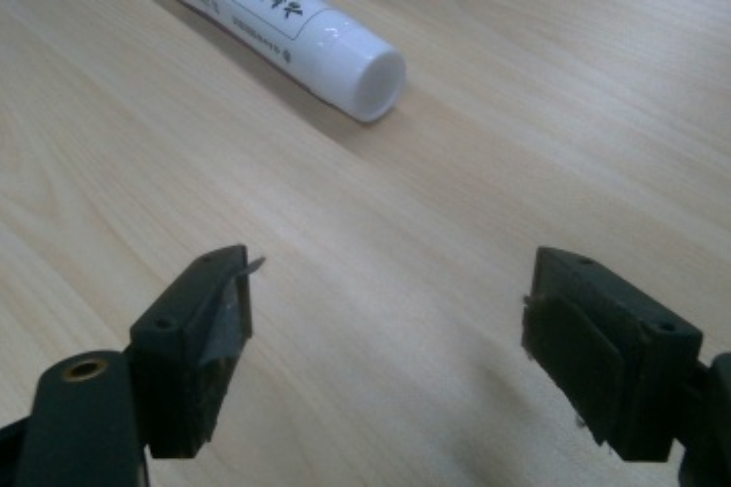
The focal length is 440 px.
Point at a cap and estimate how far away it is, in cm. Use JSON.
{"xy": [360, 74], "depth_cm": 14.9}
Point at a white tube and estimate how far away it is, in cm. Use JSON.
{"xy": [309, 37], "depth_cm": 15.5}
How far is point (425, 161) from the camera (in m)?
0.162
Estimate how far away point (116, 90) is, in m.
0.189
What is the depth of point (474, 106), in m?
0.174
